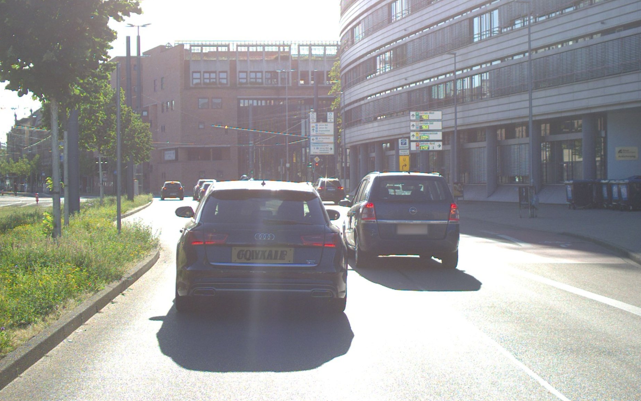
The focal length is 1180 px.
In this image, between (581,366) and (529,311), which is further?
(529,311)

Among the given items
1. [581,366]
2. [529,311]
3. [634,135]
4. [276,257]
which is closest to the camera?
[581,366]

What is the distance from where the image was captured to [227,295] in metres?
11.6

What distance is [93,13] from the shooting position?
1784 cm

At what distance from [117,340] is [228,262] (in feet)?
4.25

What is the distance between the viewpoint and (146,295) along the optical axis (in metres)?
15.4

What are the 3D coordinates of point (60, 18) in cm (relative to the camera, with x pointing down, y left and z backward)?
(-271, 390, -1775)

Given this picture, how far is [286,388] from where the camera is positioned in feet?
29.1

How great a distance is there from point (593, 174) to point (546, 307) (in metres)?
41.0

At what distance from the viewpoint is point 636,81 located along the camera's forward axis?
49577mm

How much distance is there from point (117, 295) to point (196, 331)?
258 cm

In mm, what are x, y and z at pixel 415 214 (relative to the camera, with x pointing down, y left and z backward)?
(227, -1522, -18937)

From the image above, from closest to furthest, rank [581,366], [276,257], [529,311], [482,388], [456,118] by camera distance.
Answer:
[482,388], [581,366], [276,257], [529,311], [456,118]

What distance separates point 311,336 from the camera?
1167cm

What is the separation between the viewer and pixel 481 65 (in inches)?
2648

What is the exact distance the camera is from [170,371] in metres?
9.50

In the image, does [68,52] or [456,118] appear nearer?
[68,52]

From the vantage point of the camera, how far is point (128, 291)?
14.8 m

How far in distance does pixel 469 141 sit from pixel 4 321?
63.4m

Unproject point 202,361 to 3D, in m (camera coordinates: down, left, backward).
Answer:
(1.38, 1.02, -10.18)

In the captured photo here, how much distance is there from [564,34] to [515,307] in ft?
143

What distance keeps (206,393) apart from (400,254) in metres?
10.6

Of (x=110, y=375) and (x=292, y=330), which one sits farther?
(x=292, y=330)
